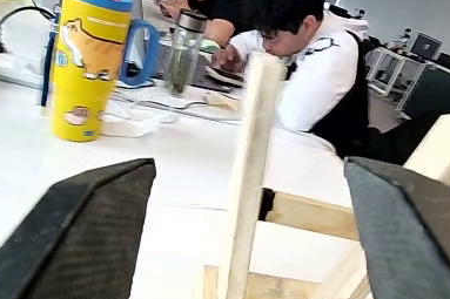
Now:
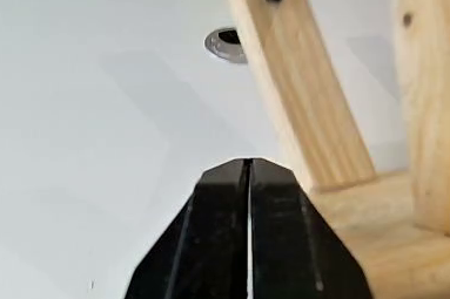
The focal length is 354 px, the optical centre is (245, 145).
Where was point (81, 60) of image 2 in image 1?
out of view
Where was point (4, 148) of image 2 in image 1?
out of view
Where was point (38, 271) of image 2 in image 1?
out of view
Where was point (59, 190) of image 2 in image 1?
out of view
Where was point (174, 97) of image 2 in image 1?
out of view
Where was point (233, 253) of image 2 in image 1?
on the gripper
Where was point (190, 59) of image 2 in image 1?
out of view
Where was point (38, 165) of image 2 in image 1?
out of view
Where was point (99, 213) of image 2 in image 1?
out of view
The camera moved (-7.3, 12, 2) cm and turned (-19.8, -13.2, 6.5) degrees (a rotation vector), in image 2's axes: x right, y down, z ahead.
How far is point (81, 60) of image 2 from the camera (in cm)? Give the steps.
Same point in image 1: out of view, so can't triangulate
Depth ≈ 29.1 cm
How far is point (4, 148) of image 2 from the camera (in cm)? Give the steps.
Same point in image 1: out of view, so can't triangulate
Depth ≈ 22.0 cm
